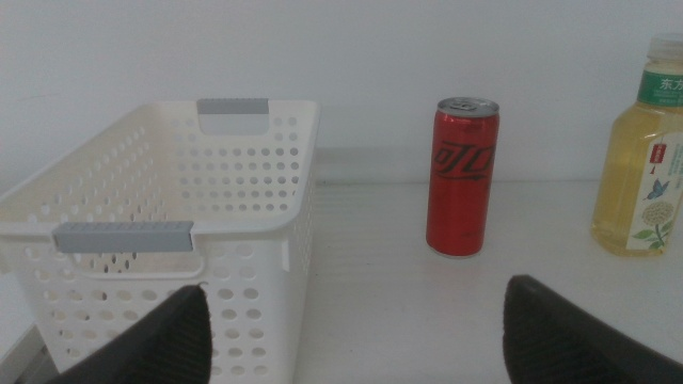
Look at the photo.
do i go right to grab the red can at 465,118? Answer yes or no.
Yes

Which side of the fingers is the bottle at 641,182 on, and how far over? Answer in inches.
Right by 10.6 in

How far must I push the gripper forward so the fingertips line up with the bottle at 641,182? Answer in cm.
31.6 cm

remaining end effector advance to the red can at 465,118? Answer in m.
0.297 m

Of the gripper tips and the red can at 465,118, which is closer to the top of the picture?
The red can at 465,118

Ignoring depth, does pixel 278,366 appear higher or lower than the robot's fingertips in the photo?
Lower

